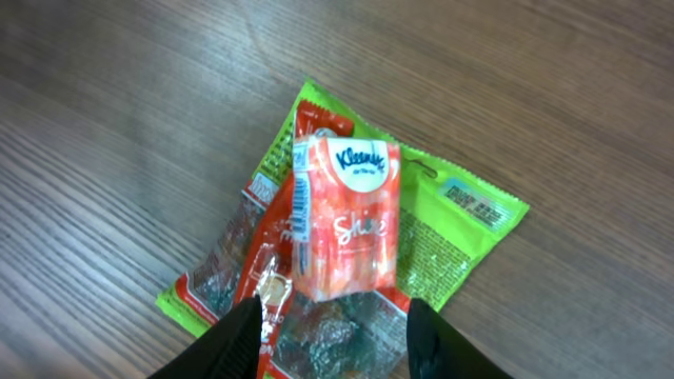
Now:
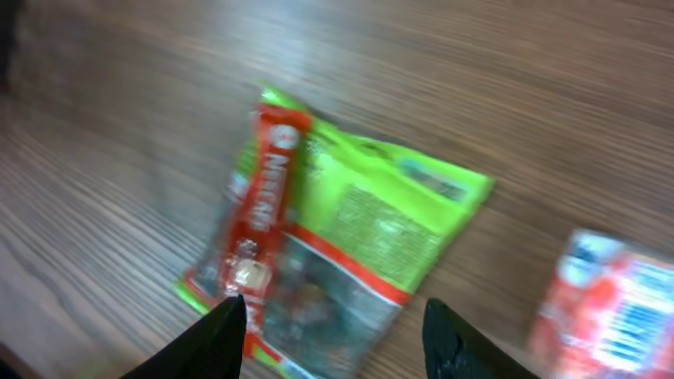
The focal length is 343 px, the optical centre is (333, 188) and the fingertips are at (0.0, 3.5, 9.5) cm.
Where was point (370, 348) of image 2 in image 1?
[388, 371]
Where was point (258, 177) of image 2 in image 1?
[289, 182]
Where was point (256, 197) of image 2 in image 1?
[288, 205]
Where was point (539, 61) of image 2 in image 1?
[575, 103]
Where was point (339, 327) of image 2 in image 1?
[358, 349]
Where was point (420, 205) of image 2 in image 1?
[456, 227]
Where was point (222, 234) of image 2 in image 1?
[239, 242]
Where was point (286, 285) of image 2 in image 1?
[306, 303]
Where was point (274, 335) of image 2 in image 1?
[285, 356]
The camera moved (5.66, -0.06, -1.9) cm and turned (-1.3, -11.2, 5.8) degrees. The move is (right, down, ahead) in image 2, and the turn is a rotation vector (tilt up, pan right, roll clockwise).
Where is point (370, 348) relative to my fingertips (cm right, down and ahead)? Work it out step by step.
In image 1: (388, 371)
Lens distortion: small
Corrected for the turn = (388, 371) rotated by (1.3, 11.2, -5.8) degrees = (478, 361)
Parallax in x = 478 − 370 = 108 px
Pixels from centre = 478 − 333 = 145 px
Depth = (focal length × move right − pixels from centre × move ahead) / parallax = (343 × 5.66 − 145 × (-1.9)) / 108 = (1941.38 − (-275.5)) / 108 = 2216.88 / 108 = 20.5 cm
Right of the camera = (x − centre x) × depth / focal length = (370 − 333) × 20.5 / 343 = 2.2 cm
Down from the camera = (y − centre y) × depth / focal length = (348 − 188) × 20.5 / 343 = 9.6 cm
Offset = (right, down, depth) − fingertips = (2.2, 9.6, 20.5) − (0.0, 3.5, 9.5) = (2.2, 6.1, 11.0) cm
Would the fingertips close on that exact spot? no
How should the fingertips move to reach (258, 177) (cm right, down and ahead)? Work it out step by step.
In image 1: (289, 182)
Lens distortion: small
Corrected for the turn = (289, 182) rotated by (1.3, 11.2, -5.8) degrees = (355, 175)
Parallax in x = 355 − 258 = 97 px
Pixels from centre = 355 − 333 = 22 px
Depth = (focal length × move right − pixels from centre × move ahead) / parallax = (343 × 5.66 − 22 × (-1.9)) / 97 = (1941.38 − (-41.8)) / 97 = 1983.18 / 97 = 20.4 cm
Right of the camera = (x − centre x) × depth / focal length = (258 − 333) × 20.4 / 343 = -4.5 cm
Down from the camera = (y − centre y) × depth / focal length = (177 − 188) × 20.4 / 343 = -0.7 cm
Offset = (right, down, depth) − fingertips = (-4.5, -0.7, 20.4) − (0.0, 3.5, 9.5) = (-4.5, -4.2, 10.9) cm
Would the fingertips close on that exact spot? no
